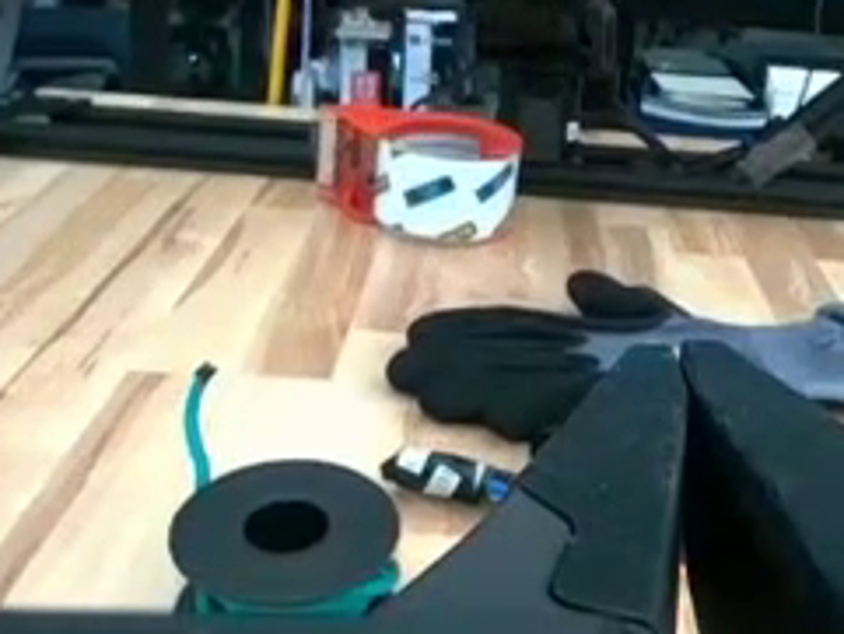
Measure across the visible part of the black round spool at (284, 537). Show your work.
Physical span: about 6.7 cm
Endpoints: (169, 537), (397, 537)
Apparent span = 397 - 169 = 228 px
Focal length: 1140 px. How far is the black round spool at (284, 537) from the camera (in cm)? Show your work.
Distance from the camera = focal length * physical span / apparent span = 1140 * 6.7 / 228 = 33.5 cm
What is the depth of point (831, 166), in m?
0.81
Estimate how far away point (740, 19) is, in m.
1.12
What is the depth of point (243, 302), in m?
0.57
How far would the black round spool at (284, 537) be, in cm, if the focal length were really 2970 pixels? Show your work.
Distance from the camera = focal length * physical span / apparent span = 2970 * 6.7 / 228 = 87.3 cm
